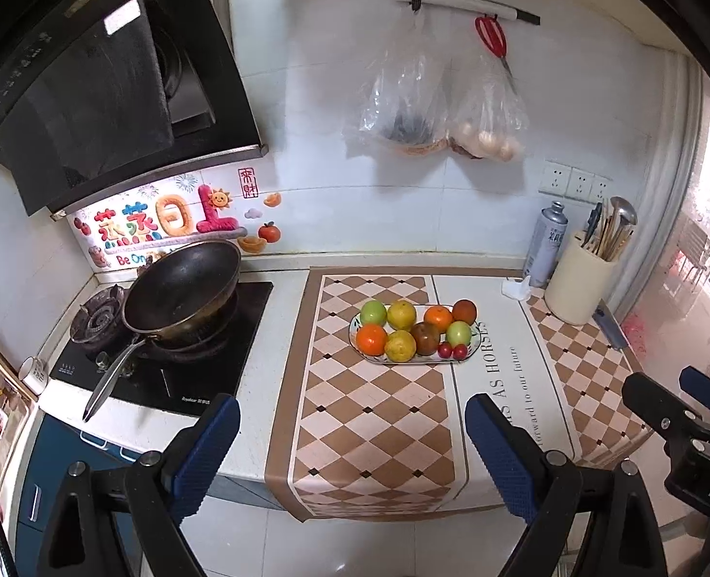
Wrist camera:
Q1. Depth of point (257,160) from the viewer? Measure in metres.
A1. 0.618 metres

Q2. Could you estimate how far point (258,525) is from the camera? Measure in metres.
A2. 0.851 metres

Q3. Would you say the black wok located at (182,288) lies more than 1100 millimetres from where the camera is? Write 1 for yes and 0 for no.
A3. 0

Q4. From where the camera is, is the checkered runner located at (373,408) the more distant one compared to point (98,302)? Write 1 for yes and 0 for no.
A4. 0

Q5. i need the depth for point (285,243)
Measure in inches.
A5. 30.4 inches

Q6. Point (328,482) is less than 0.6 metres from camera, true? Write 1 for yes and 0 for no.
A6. 1

